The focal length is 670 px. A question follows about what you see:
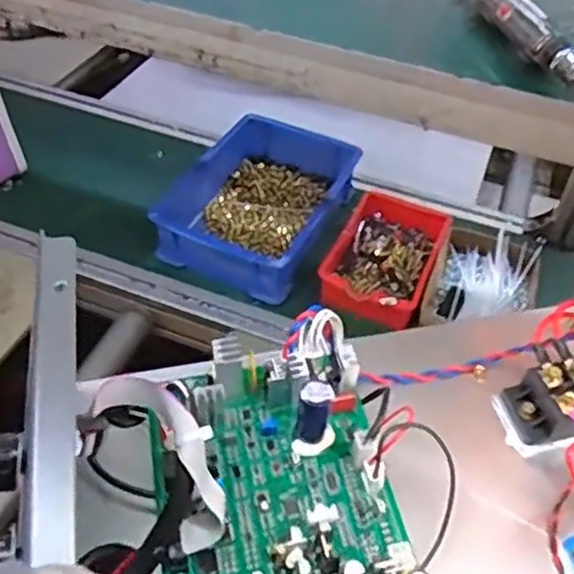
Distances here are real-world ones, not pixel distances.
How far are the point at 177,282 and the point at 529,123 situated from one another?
1.737ft

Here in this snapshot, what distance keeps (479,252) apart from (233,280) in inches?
13.97

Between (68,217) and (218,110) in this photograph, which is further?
(218,110)

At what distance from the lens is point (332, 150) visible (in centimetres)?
105.2

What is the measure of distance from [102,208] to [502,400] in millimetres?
734

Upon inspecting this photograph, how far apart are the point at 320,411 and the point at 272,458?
3.7cm

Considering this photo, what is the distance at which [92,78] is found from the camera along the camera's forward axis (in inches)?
54.57

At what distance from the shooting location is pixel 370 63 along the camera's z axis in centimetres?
57.2

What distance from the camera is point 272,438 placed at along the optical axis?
0.394m

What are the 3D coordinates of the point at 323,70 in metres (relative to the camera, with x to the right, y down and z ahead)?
(0.033, -0.198, 0.602)

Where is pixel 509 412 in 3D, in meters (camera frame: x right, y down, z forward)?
(0.141, 0.079, 0.431)

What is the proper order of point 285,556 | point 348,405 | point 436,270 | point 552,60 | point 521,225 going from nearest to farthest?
point 285,556 → point 348,405 → point 552,60 → point 436,270 → point 521,225

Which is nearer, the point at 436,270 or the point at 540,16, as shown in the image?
the point at 540,16

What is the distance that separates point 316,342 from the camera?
417mm

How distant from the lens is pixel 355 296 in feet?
2.852

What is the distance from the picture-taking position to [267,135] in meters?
1.083

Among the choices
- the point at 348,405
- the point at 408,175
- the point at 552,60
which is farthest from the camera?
the point at 408,175

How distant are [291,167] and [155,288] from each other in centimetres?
30.8

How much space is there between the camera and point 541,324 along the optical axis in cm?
44.9

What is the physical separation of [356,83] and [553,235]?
54.9cm

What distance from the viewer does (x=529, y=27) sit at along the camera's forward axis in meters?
0.567

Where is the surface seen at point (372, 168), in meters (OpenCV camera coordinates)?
(0.159, -0.221, 1.235)

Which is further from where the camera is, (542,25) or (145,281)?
(145,281)
